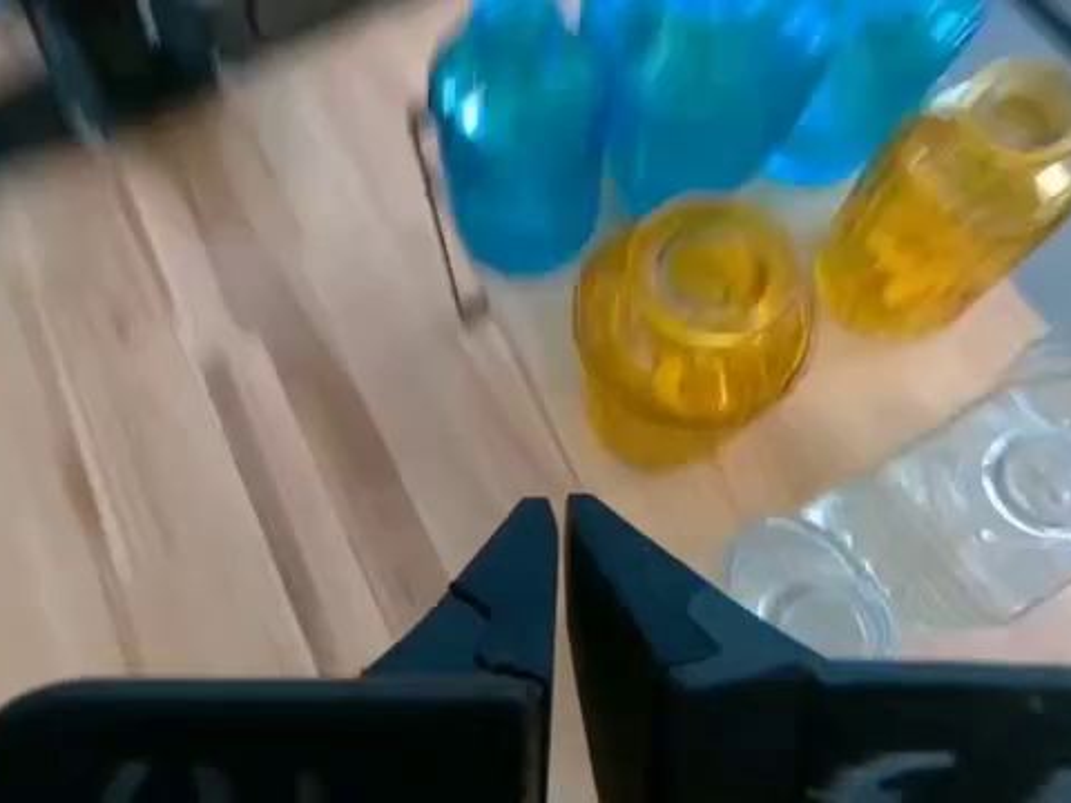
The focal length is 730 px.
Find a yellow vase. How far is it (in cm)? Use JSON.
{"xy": [967, 192], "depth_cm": 22.0}
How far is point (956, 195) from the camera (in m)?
0.22
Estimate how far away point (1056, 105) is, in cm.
20.7
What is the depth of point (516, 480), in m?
0.43
